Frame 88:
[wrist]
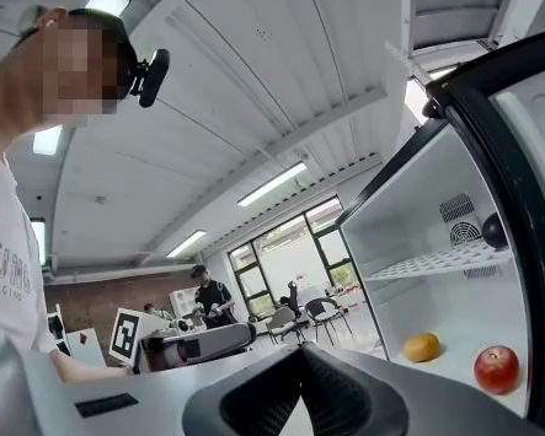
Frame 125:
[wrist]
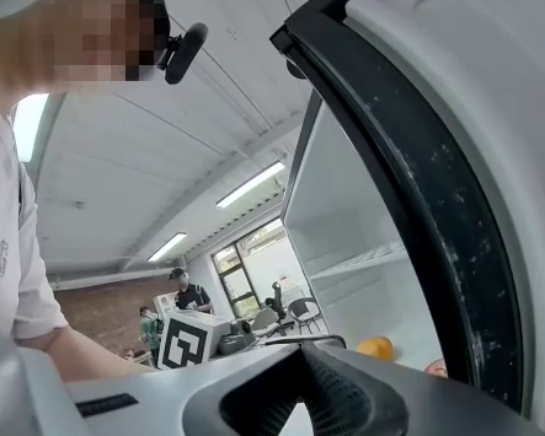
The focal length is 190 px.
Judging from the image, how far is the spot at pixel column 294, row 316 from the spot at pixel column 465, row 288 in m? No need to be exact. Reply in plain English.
A string stretched from the spot at pixel column 294, row 316 to the spot at pixel column 465, row 288 would measure 3.1 metres.

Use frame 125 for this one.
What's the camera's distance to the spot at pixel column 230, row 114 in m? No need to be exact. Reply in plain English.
The distance from the camera to the spot at pixel column 230, row 114 comes out to 2.0 metres.

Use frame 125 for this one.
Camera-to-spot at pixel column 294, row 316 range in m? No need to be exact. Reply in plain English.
The depth of the spot at pixel column 294, row 316 is 2.7 metres.

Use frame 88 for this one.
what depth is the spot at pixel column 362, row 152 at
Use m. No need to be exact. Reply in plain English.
The spot at pixel column 362, row 152 sits 3.4 metres from the camera.

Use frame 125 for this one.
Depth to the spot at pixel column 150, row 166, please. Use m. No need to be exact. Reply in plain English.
Measured from the camera, the spot at pixel column 150, row 166 is 2.1 metres away.

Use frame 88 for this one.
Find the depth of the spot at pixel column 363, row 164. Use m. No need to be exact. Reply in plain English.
The spot at pixel column 363, row 164 is at a depth of 3.6 metres.

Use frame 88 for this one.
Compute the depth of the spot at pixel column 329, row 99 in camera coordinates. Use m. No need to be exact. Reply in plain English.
Looking through the camera, the spot at pixel column 329, row 99 is about 2.1 metres away.

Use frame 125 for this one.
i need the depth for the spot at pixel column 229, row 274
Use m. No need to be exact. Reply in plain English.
The distance between the lens and the spot at pixel column 229, row 274 is 3.8 metres.

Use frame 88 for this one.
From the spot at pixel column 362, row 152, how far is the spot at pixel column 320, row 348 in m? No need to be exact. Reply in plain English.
The straight-line distance between the spot at pixel column 362, row 152 and the spot at pixel column 320, row 348 is 4.0 metres.

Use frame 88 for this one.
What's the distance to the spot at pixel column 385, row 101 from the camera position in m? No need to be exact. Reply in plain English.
Seen from the camera, the spot at pixel column 385, row 101 lies at a depth of 2.0 metres.

